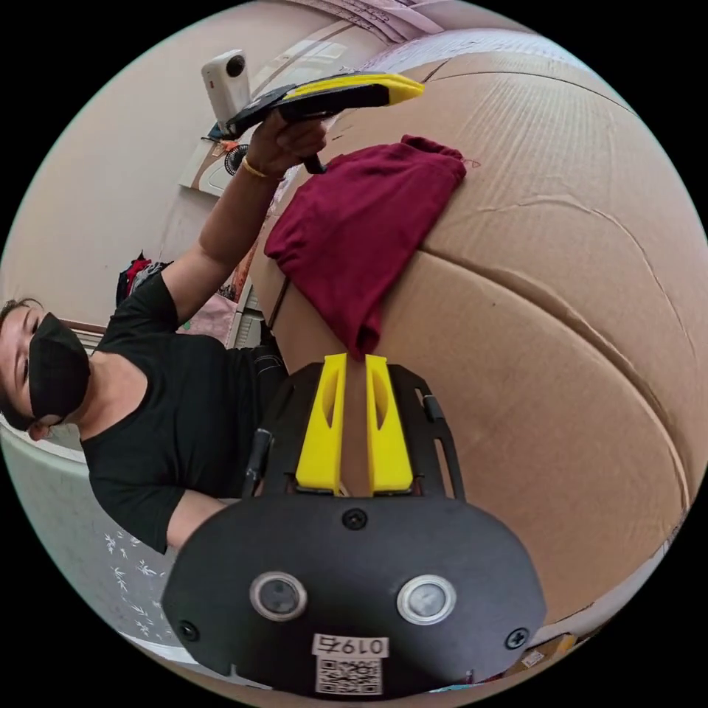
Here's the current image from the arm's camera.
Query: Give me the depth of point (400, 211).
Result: Approximately 0.252 m
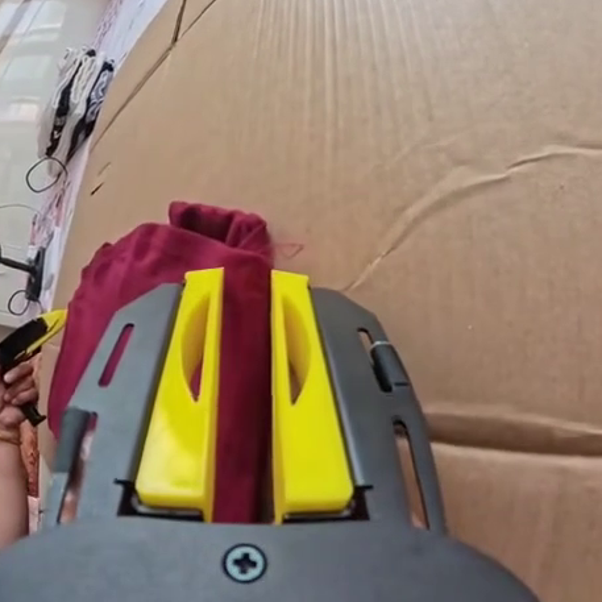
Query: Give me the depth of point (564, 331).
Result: Approximately 0.156 m
